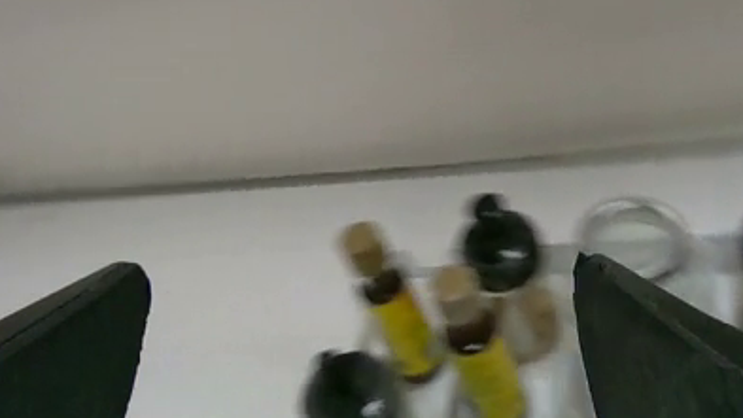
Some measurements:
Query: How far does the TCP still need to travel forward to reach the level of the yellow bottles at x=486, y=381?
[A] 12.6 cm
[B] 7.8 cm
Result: A
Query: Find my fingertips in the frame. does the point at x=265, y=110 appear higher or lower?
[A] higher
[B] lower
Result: A
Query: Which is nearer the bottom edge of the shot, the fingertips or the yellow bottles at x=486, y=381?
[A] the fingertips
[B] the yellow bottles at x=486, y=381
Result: B
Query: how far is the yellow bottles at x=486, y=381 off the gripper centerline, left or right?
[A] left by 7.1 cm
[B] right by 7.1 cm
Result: B
